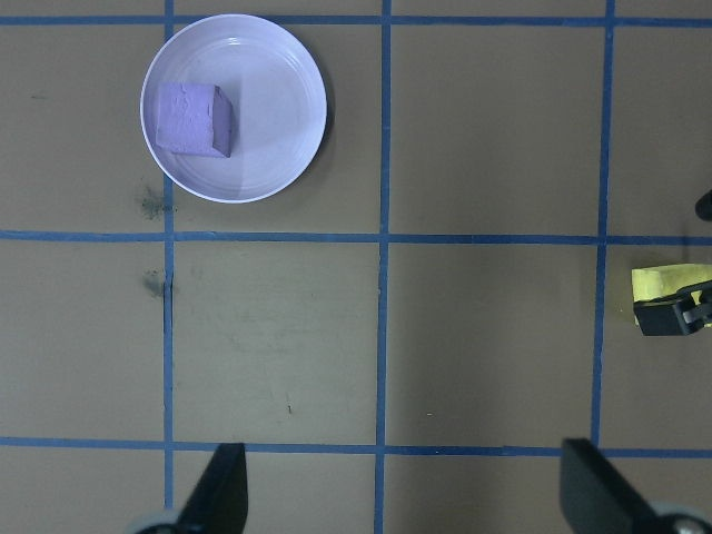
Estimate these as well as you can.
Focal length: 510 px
Question: What's the purple block's width, in cm? Spell it out.
Answer: Seven centimetres.

Question: Let me know the depth of the purple block. (Unit: cm) Spell it out.
Answer: Fifty-one centimetres.

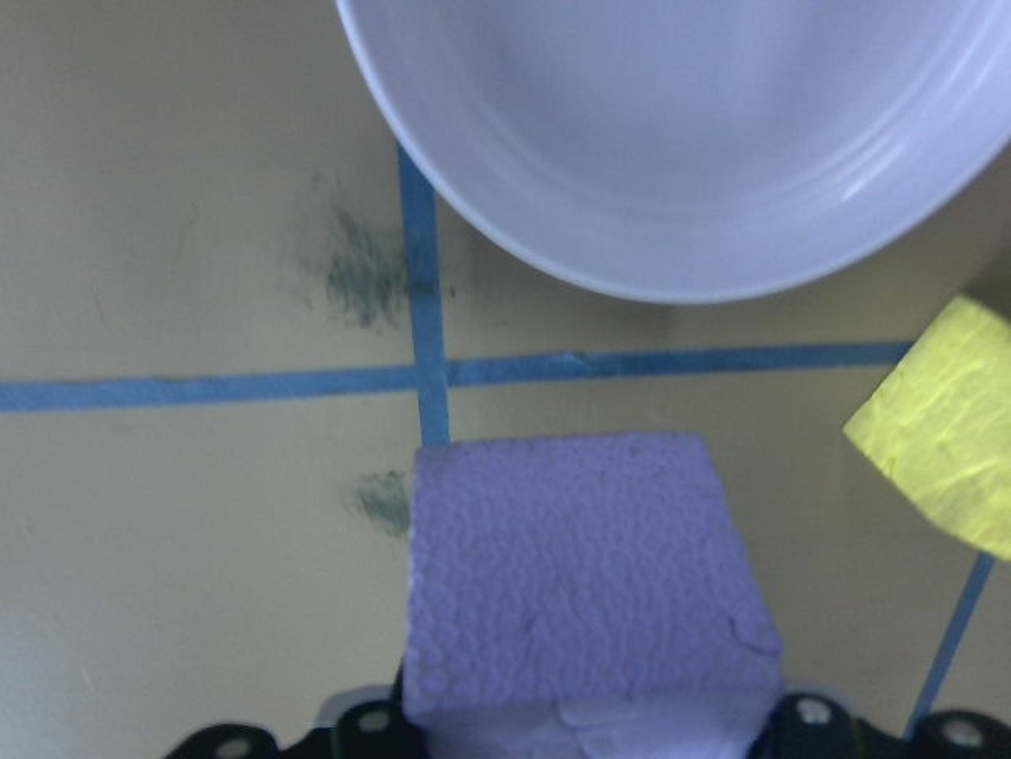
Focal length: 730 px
Question: Let me know the depth of the purple block. (Unit: cm) Spell it out.
Answer: Twelve centimetres.

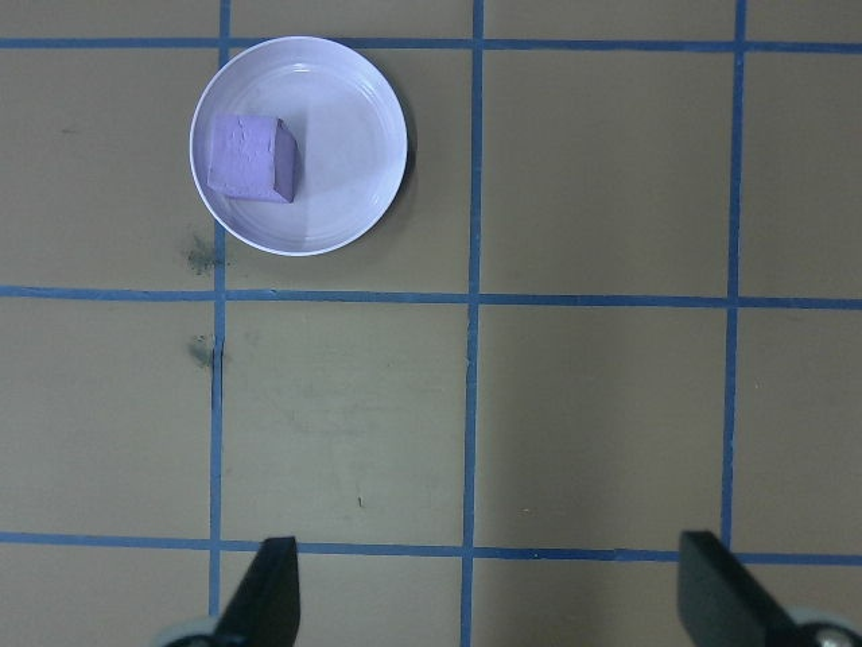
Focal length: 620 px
Question: Let me know the depth of the purple block. (Unit: cm) Spell it out.
Answer: Fifty-three centimetres.

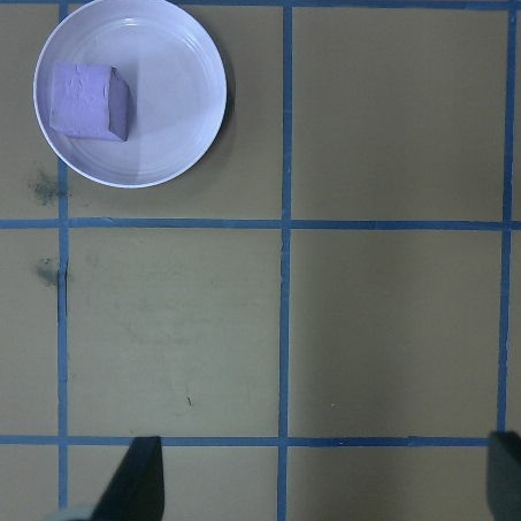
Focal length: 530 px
Question: Let me know the depth of the purple block. (Unit: cm) Spell it out.
Answer: Fifty-one centimetres.

